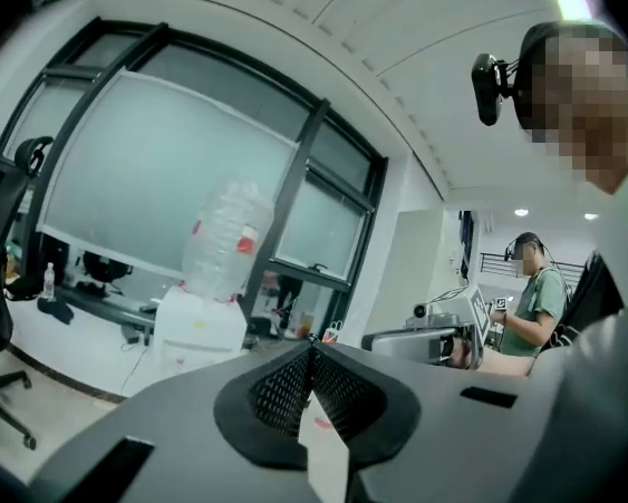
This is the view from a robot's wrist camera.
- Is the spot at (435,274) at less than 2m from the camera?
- yes
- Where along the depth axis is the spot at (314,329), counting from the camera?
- The camera is 1.68m from the spot at (314,329).
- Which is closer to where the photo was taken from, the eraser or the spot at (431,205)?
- I can't tell, because I don't see any eraser.
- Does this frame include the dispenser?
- yes
